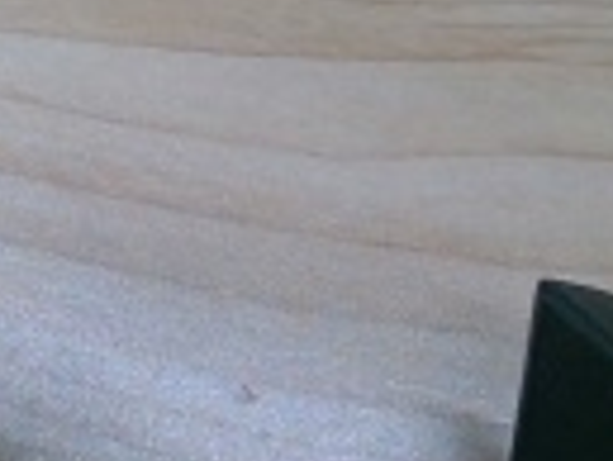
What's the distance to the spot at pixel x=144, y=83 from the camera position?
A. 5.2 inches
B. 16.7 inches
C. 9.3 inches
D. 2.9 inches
A
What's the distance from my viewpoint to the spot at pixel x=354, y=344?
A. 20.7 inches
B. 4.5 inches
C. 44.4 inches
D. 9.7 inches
B
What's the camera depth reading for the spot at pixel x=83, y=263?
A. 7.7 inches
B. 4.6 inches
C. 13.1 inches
B
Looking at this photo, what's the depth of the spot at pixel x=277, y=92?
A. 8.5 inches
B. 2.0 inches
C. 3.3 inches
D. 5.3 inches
D
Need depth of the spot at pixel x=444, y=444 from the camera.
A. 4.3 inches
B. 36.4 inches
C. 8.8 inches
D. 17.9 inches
A
